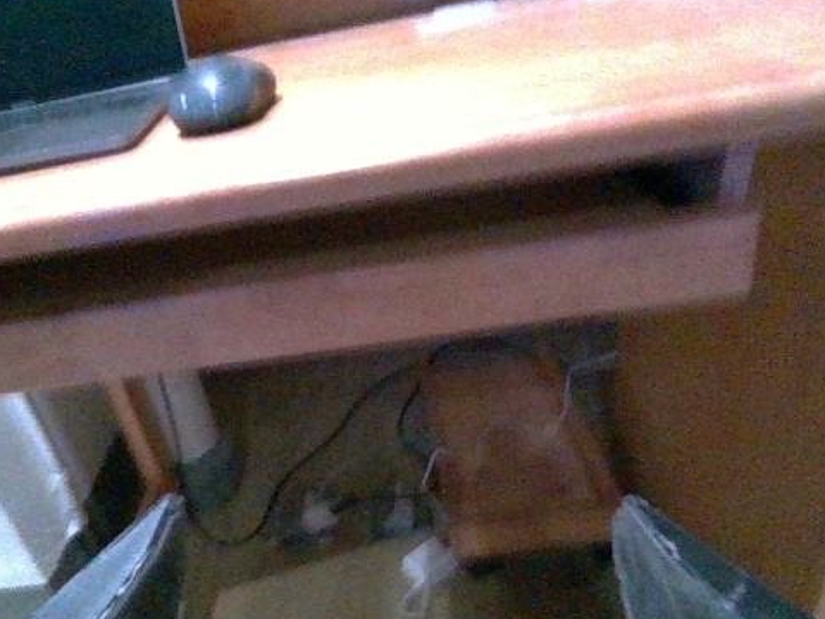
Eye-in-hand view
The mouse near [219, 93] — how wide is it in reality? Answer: 6.9 centimetres, roughly.
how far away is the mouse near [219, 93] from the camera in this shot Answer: Close to 42.0 centimetres.
